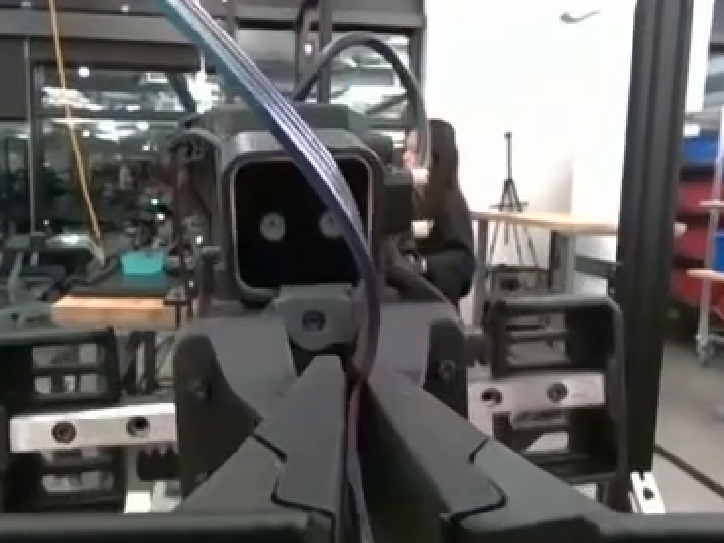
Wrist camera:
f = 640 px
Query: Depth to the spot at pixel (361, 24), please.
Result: 4670 mm
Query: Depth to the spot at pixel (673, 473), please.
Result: 2796 mm
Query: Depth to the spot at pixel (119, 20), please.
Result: 4213 mm
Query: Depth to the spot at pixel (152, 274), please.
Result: 2170 mm
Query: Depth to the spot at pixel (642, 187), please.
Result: 569 mm
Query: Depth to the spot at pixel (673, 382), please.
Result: 4040 mm
